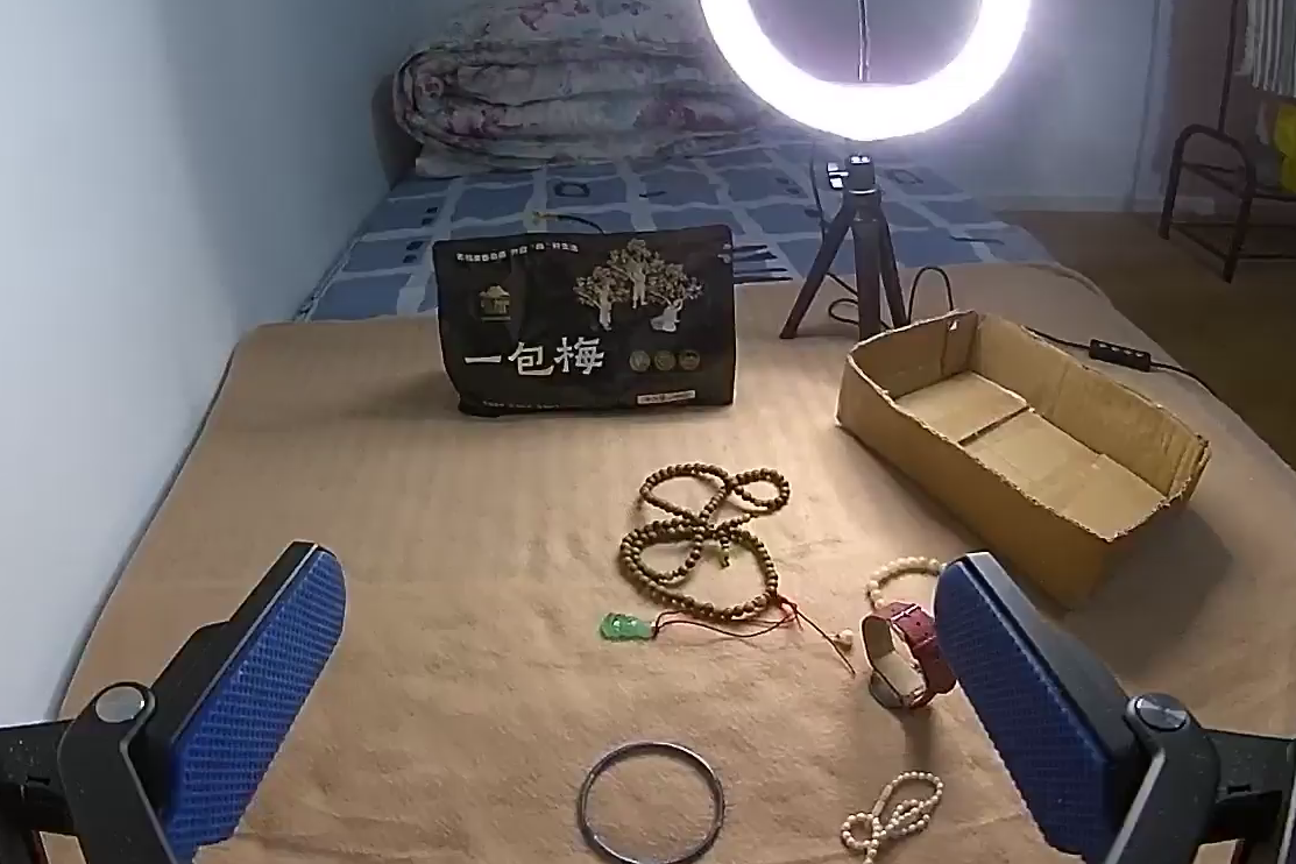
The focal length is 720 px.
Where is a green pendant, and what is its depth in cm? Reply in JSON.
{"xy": [627, 627], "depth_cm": 39.2}
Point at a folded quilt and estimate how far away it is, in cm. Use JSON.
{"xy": [560, 77], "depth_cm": 121.2}
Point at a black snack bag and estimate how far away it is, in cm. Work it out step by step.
Position in the image: (588, 335)
Opposite edges: (437, 327), (734, 316)
Size in the image = √((734 − 437)² + (327 − 316)²) = 297 px
Physical size ≈ 23.6 cm
Depth = focal length × physical size / size in the image = 720 × 23.6 / 297 = 57.2 cm
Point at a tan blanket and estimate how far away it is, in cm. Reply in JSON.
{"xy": [422, 547], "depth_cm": 45.2}
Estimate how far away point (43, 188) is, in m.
0.371
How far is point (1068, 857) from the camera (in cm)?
23.3
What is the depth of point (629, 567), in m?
0.431
